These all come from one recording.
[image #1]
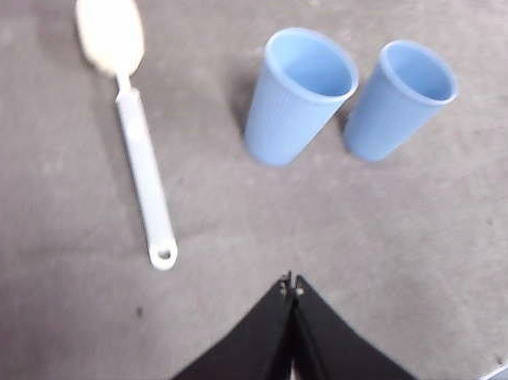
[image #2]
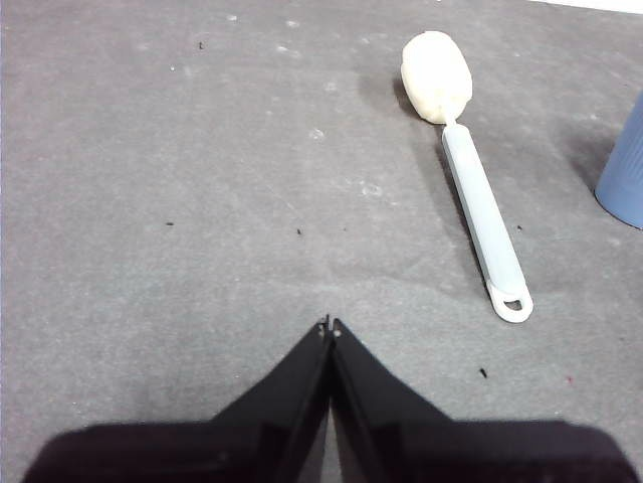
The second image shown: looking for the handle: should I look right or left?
right
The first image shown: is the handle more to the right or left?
left
